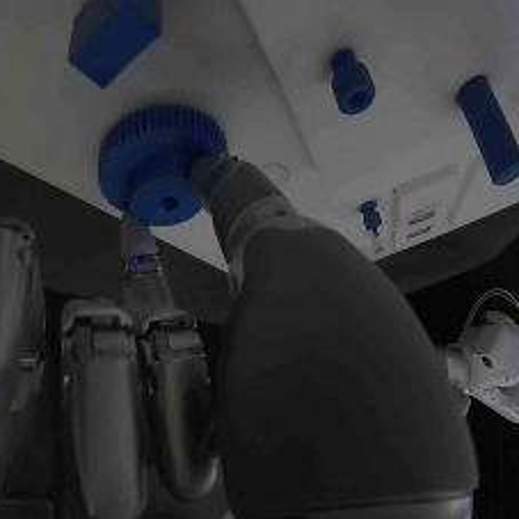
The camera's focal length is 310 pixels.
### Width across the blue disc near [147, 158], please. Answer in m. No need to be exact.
Roughly 0.04 m.

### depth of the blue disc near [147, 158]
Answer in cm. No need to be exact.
Roughly 11 cm.

